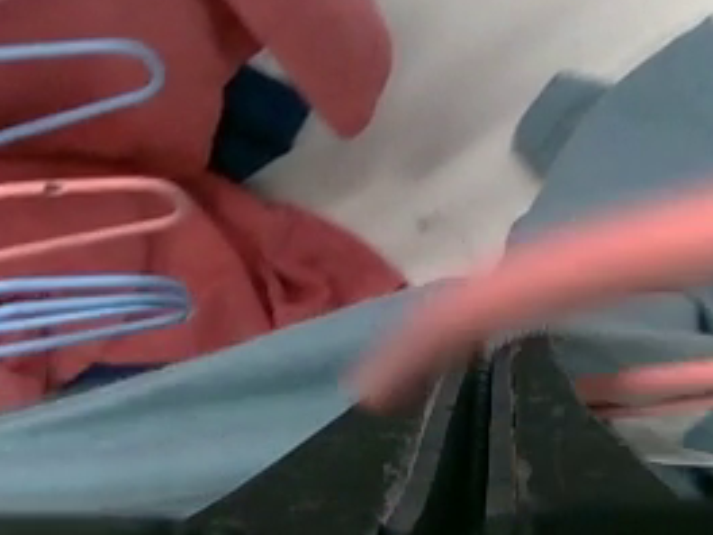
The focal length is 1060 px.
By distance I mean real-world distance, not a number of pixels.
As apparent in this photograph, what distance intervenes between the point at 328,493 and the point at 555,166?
48.3 cm

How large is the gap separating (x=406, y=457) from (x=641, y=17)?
58.1 centimetres

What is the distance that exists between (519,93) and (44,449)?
424mm

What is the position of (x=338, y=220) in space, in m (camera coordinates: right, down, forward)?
(-0.009, -0.029, 0.644)

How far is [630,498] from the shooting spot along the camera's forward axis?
79 millimetres

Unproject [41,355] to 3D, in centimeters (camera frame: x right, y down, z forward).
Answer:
(-17.4, 4.9, 63.2)

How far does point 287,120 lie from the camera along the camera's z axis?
0.661 m

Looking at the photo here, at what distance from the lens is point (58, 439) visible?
0.905ft

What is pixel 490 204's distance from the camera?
0.618 m

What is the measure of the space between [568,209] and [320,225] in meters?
0.166

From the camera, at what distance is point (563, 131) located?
1.989 ft

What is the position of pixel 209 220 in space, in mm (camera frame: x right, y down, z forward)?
(-81, -27, 617)

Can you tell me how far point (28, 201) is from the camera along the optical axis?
0.597 metres

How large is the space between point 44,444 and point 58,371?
0.371 meters

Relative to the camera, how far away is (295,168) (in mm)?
664

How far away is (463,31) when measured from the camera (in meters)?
0.658

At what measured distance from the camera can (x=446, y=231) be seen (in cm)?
62.2
